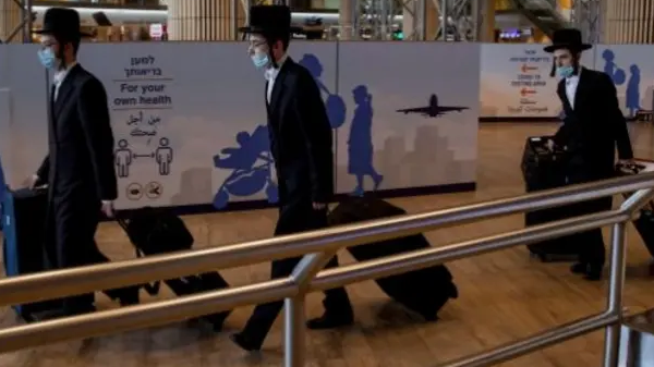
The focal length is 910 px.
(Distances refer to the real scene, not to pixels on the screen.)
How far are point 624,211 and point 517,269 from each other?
3294 mm

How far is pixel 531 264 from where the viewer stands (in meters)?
6.78

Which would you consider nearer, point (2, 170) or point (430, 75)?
point (2, 170)

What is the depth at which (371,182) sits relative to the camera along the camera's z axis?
30.1ft

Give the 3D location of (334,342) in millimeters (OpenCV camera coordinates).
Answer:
(39, 870, 4972)

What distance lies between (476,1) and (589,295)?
907cm

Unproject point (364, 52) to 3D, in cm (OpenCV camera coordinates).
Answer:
(37, -129, 893)

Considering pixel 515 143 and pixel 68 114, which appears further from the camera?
pixel 515 143

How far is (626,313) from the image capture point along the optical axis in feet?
12.6

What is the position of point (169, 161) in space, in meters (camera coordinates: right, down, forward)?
(-1.43, -0.20, 8.24)

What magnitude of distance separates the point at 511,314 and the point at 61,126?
9.35ft

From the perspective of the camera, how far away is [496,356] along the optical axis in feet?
10.2

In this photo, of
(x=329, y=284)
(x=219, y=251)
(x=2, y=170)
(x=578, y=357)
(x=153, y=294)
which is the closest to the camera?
(x=219, y=251)

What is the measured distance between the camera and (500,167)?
11.8 meters

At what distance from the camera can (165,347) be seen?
486 cm

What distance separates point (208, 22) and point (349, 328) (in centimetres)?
926

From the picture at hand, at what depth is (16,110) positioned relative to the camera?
25.3 ft

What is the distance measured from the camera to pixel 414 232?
2.49 metres

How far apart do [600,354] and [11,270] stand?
3375mm

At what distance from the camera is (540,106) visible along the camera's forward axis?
17.6 meters

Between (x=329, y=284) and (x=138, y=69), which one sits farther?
(x=138, y=69)

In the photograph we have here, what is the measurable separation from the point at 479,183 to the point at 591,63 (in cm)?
758

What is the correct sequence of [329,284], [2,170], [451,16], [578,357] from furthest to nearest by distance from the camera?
1. [451,16]
2. [2,170]
3. [578,357]
4. [329,284]
